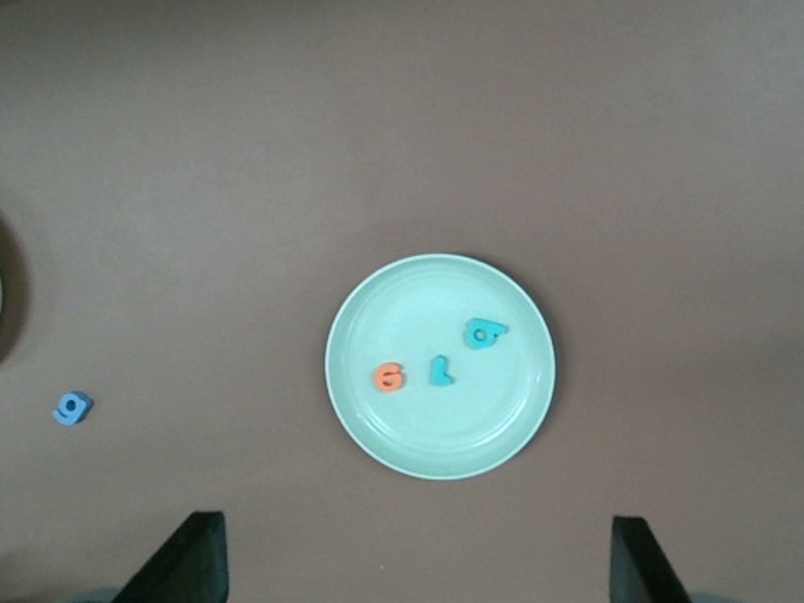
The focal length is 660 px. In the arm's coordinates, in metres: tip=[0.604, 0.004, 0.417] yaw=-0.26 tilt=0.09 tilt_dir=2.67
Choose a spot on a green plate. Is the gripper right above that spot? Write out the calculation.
Green plate: at (432, 309)
Spot straight below the gripper: (492, 314)
Offset right in the picture ≈ -0.053 m
Offset up in the picture ≈ 0.006 m
Picture right, in the arm's axes = (cos(yaw), sin(yaw)) = (cos(-0.26), sin(-0.26)) = (0.966, -0.257)
Picture up, in the arm's axes = (-sin(yaw), cos(yaw)) = (0.257, 0.966)
Move = offset right · picture right + offset up · picture up = -0.053 · (0.966, -0.257) + 0.006 · (0.257, 0.966) = (-0.050, 0.019) m
New position = tip + move = (0.604, 0.004) + (-0.050, 0.019) = (0.554, 0.023) m
Distance to move = √((-0.050)² + 0.019²) = 0.053 m
Lined up (within 0.02 m)? 0.053 ≥ 0.02, so no
